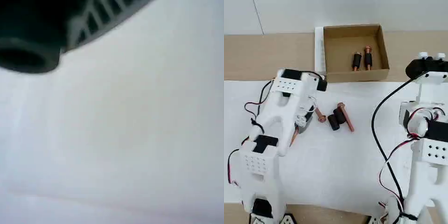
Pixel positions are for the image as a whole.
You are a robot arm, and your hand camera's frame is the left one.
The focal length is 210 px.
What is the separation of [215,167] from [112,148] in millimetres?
117

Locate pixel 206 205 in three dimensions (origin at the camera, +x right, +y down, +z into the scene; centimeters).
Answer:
(10.1, 10.0, 22.1)

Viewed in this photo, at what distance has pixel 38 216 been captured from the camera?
0.226 m

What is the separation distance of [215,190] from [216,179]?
0.037 feet

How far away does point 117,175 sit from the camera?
232 millimetres

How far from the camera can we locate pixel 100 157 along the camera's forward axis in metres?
0.236

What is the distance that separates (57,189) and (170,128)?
0.142 m

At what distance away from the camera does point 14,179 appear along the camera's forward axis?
23.5 cm

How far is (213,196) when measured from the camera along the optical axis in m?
0.223

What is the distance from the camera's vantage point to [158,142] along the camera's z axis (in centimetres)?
23.7

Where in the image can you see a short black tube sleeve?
[20, 46]

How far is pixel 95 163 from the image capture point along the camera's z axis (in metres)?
0.235

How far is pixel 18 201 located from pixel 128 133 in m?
0.137

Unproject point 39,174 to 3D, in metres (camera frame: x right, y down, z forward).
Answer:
(-0.079, 0.069, 0.235)

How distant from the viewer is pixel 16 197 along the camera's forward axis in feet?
0.758
